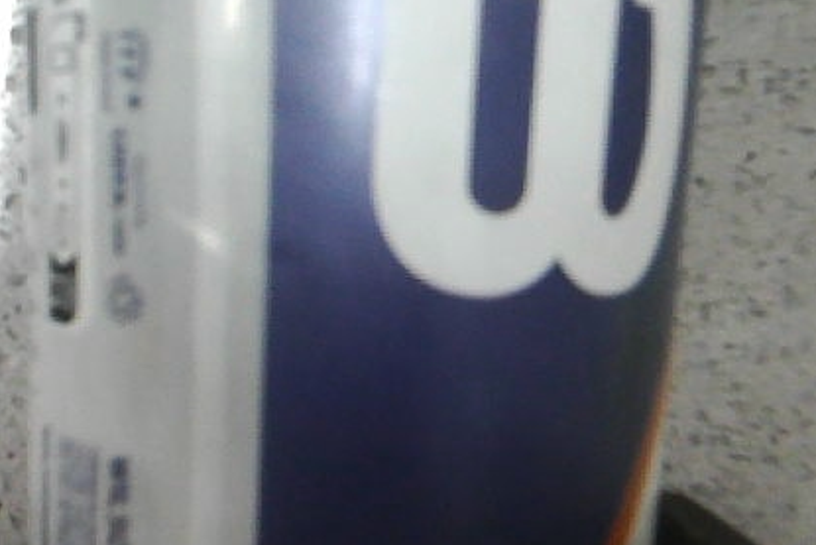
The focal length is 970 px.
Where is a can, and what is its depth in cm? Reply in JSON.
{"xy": [358, 105], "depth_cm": 7.3}
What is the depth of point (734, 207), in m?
0.164
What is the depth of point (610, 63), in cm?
7.8
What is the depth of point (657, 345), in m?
0.089
